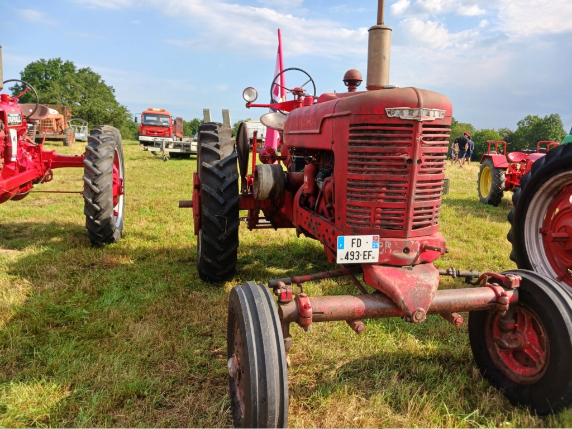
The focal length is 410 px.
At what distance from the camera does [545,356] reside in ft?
6.93

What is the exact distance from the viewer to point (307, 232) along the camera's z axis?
328cm

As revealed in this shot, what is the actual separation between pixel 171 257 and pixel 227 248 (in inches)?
52.9

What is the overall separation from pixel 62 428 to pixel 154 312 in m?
1.28

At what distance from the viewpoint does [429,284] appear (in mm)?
2100

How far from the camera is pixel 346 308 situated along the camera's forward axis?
2014 mm

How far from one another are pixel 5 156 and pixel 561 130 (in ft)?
205

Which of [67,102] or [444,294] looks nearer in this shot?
[444,294]

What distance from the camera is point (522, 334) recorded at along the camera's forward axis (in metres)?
2.28

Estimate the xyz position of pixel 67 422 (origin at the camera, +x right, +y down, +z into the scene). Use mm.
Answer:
(-1129, 1074, 2141)

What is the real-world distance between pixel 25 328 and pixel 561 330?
3.37m

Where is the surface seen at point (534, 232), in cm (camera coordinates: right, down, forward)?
(197, 14, 329)

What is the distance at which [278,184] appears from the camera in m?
3.45

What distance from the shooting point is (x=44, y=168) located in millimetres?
5289

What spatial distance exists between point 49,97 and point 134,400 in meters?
62.0

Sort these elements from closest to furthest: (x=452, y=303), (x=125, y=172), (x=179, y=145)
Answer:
(x=452, y=303)
(x=125, y=172)
(x=179, y=145)

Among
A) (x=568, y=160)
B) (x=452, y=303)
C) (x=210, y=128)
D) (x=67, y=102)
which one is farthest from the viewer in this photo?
(x=67, y=102)

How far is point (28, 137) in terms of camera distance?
5.44 metres

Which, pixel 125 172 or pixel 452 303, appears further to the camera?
pixel 125 172

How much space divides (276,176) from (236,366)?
1735 mm

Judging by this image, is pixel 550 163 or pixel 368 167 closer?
pixel 368 167

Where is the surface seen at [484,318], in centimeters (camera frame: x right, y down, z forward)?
(118, 61, 246)

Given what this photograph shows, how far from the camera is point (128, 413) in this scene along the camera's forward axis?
2.22 meters
